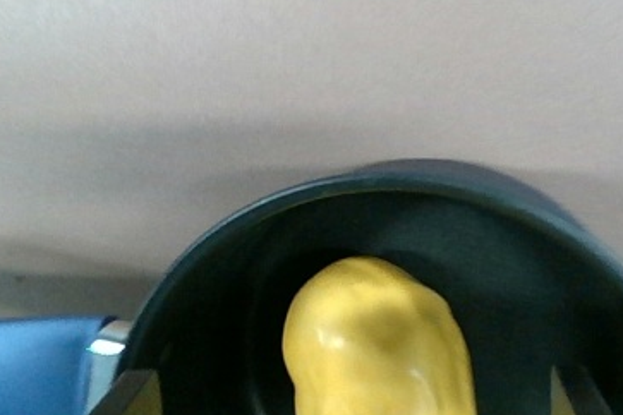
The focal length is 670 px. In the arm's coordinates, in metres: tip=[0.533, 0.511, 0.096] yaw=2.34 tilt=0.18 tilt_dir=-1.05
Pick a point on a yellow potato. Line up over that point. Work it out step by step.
Yellow potato: pixel (378, 393)
Going straight down, the gripper lands at: (394, 309)
Error right in the image ≈ -0.004 m
Error up in the image ≈ -0.024 m
Image right, in the arm's axes = (cos(yaw), sin(yaw)) = (cos(2.34), sin(2.34)) = (-0.696, 0.718)
Image up, in the arm's axes = (-sin(yaw), cos(yaw)) = (-0.718, -0.696)
Move = error right × image right + error up × image up = -0.004 × (-0.696, 0.718) + (-0.024) × (-0.718, -0.696) = (0.020, 0.014) m
Target = tip + move = (0.533, 0.511) + (0.020, 0.014) = (0.553, 0.525) m
Length of the move = √(0.020² + 0.014²) = 0.024 m
Lined up to begin with (within 0.02 m)? 0.024 ≥ 0.02, so no
